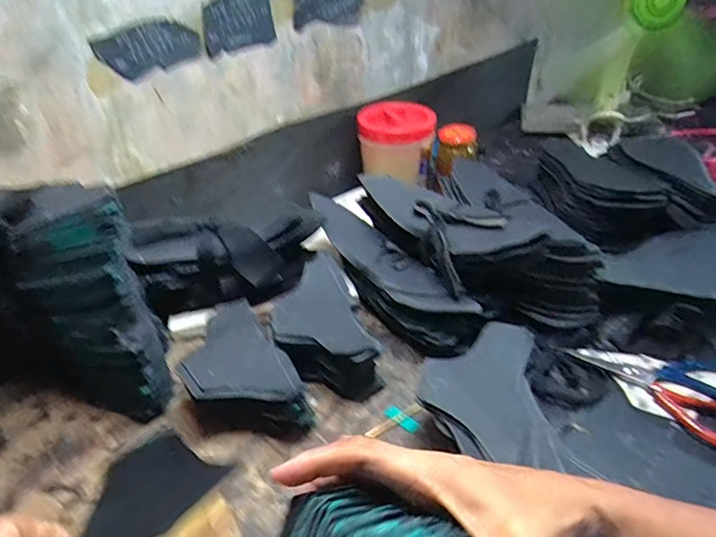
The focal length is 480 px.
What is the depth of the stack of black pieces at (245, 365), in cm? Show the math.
Opposite edges: (215, 311), (306, 431)
Real size ≈ 14.8 cm
Apparent size = √((306 - 215)² + (431 - 311)²) = 151 px
Distance from the camera = focal length · real size / apparent size = 480 · 14.8 / 151 = 47.0 cm
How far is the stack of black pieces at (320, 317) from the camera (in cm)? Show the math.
Opposite edges: (307, 262), (373, 394)
Real size ≈ 15.8 cm
Apparent size = √((373 - 307)² + (394 - 262)²) = 148 px
Distance from the camera = focal length · real size / apparent size = 480 · 15.8 / 148 = 51.2 cm
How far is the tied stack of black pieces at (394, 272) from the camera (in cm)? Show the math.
Opposite edges: (309, 196), (487, 323)
Real size ≈ 26.1 cm
Apparent size = √((487 - 309)² + (323 - 196)²) = 219 px
Distance from the camera = focal length · real size / apparent size = 480 · 26.1 / 219 = 57.2 cm
